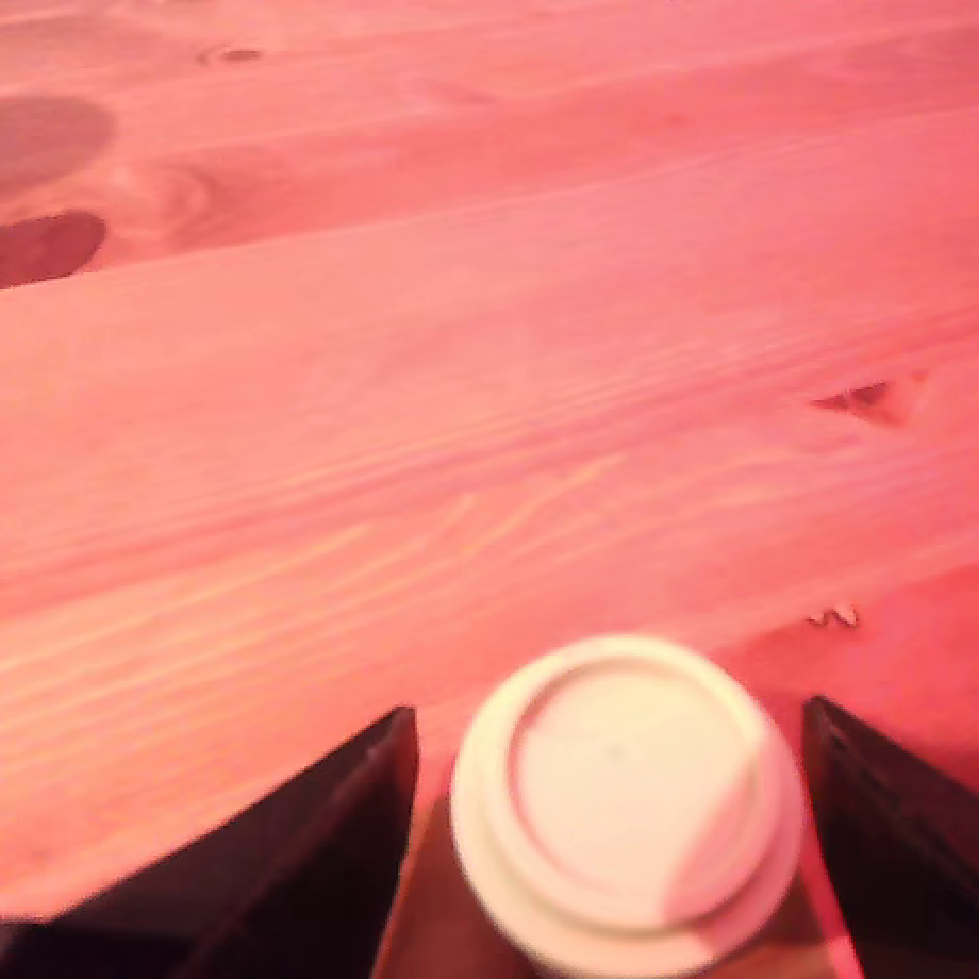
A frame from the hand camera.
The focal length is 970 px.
the cup est. width = 3.4 centimetres
